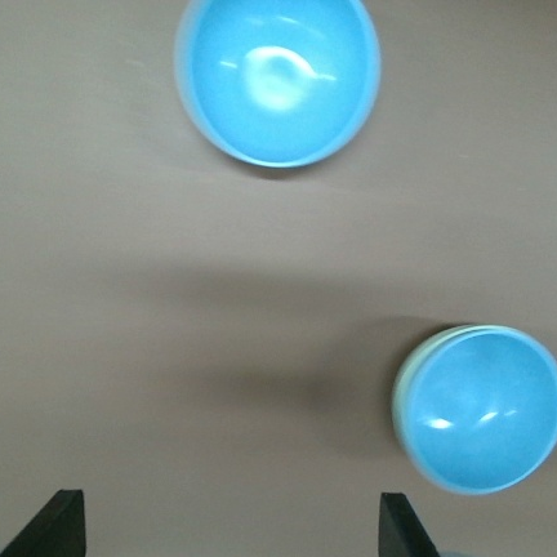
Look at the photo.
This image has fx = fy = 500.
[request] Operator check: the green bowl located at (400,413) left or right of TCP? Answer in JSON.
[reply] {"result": "right"}
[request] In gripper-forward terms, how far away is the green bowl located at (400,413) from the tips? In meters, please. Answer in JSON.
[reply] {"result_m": 0.257}
